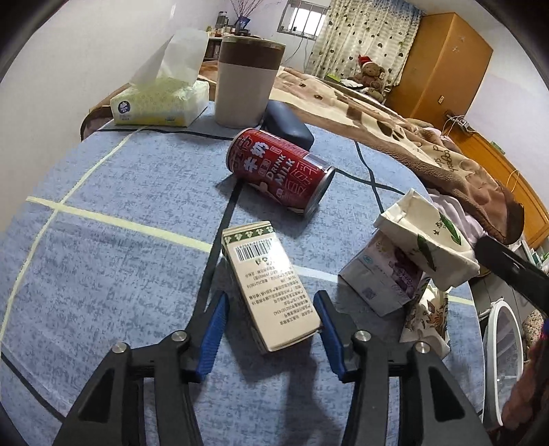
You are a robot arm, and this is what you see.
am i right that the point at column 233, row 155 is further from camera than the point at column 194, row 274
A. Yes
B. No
A
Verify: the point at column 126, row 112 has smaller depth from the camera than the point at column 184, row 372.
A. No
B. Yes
A
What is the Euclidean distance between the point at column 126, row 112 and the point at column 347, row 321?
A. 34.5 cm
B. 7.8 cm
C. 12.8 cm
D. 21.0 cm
A
